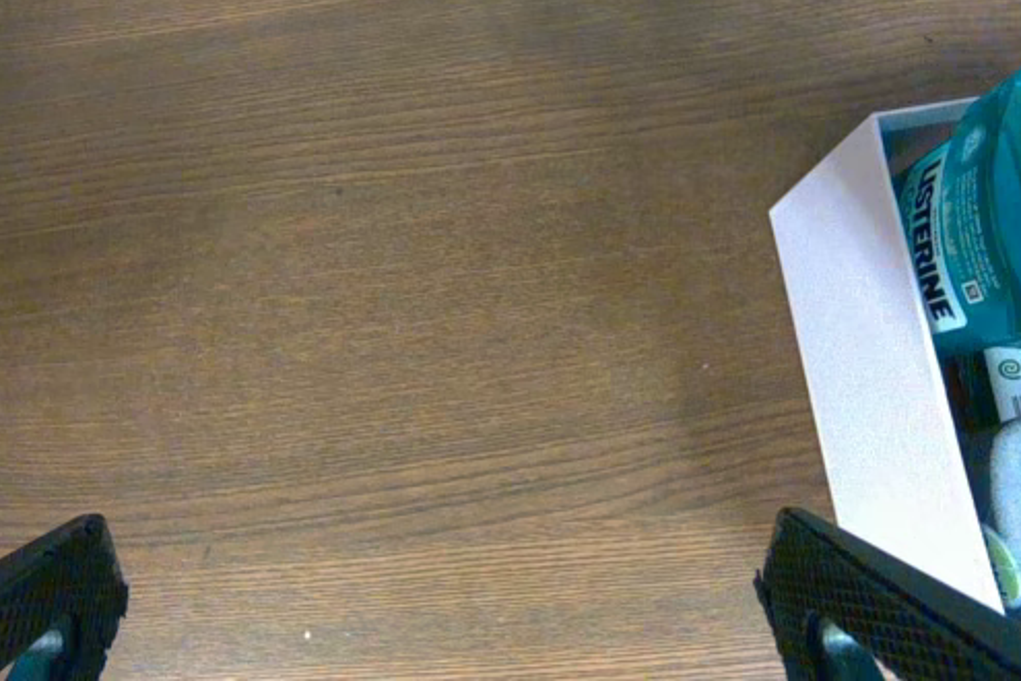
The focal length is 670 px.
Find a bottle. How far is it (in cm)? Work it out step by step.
Location: (1003, 197)
Endpoints: (1001, 85), (1001, 343)
Size in the image = 343 - 85 = 258 px
True size ≈ 7.4 cm
Distance = focal length × true size / size in the image = 670 × 7.4 / 258 = 19.2 cm
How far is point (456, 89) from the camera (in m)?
0.342
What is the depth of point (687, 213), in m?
0.316
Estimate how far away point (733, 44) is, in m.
0.331
